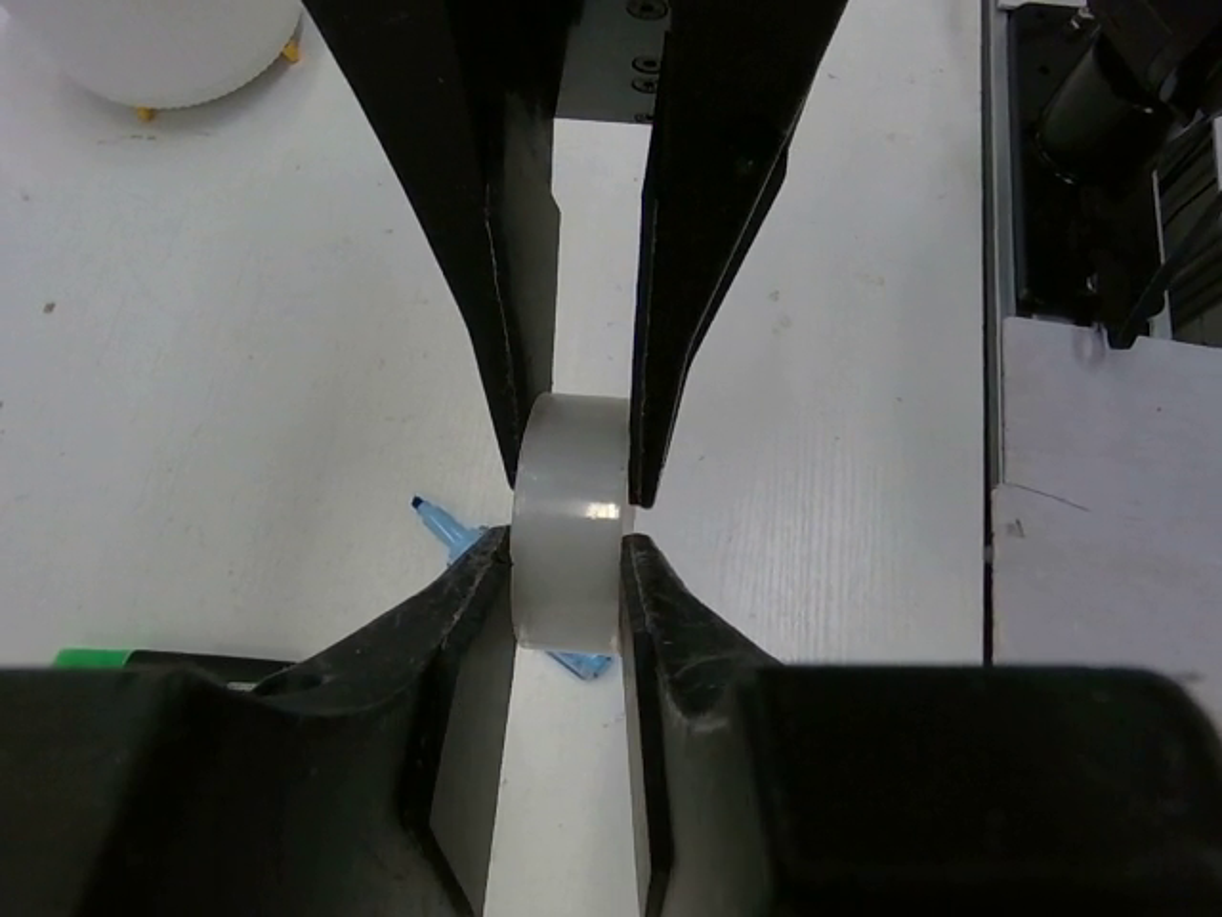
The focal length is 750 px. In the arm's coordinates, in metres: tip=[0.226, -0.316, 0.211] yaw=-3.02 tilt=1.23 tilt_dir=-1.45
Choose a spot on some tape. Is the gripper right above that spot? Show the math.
Tape: at (569, 495)
Going straight down, the gripper lands at: (569, 549)
Gap right in the image ≈ 0.001 m
Gap up in the image ≈ 0.006 m
Image right, in the arm's axes = (cos(yaw), sin(yaw)) = (cos(-3.02), sin(-3.02)) = (-0.993, -0.121)
Image up, in the arm's axes = (-sin(yaw), cos(yaw)) = (0.121, -0.993)
Move = gap right * image right + gap up * image up = 0.001 * (-0.993, -0.121) + 0.006 * (0.121, -0.993) = (0.000, -0.006) m
Target = tip + move = (0.226, -0.316) + (0.000, -0.006) = (0.226, -0.322) m
Length of the move = sqrt(0.000^2 + (-0.006)^2) = 0.006 m
Lined up (within 0.02 m)? 0.006 < 0.02, so yes
